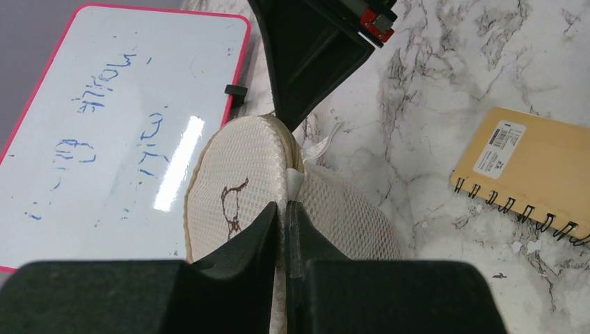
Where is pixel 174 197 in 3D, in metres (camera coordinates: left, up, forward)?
(0.154, -0.034, 0.378)

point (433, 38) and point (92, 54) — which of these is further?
point (92, 54)

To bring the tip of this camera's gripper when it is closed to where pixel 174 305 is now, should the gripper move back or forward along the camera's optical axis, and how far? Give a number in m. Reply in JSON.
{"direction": "back", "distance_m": 0.118}

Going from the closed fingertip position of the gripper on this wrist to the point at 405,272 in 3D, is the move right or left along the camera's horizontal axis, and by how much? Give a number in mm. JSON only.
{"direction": "right", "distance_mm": 19}

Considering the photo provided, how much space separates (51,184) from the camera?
392mm

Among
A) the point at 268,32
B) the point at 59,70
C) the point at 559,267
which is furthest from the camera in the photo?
the point at 59,70

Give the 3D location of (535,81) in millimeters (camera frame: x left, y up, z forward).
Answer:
(-205, 77, 257)

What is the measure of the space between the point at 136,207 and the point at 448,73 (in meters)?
0.390

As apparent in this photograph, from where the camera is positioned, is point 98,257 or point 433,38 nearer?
point 433,38

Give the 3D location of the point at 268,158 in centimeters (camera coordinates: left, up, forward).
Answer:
(1.5, 0.7, 16.1)

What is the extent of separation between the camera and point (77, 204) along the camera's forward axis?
1.251 ft

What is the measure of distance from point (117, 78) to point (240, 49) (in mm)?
186

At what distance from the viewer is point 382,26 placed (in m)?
0.150

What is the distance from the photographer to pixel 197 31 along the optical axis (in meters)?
0.465

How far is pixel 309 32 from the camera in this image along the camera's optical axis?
0.169 m

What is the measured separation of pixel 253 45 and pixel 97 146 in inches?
10.75

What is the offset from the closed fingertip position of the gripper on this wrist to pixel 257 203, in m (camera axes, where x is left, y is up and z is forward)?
(0.014, 0.001, 0.015)

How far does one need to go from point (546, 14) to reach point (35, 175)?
1.986ft

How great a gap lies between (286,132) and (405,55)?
23.4 centimetres

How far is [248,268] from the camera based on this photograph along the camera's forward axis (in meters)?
0.070

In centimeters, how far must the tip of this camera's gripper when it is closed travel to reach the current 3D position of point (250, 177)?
3.4

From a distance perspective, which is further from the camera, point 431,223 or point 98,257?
point 98,257

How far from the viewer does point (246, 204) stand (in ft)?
0.566

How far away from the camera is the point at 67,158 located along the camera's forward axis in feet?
1.323

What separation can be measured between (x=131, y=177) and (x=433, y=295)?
0.427m

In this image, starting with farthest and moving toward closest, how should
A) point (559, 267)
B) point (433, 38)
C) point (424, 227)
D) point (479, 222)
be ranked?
point (433, 38) → point (424, 227) → point (479, 222) → point (559, 267)

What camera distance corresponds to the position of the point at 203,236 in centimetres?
21.0
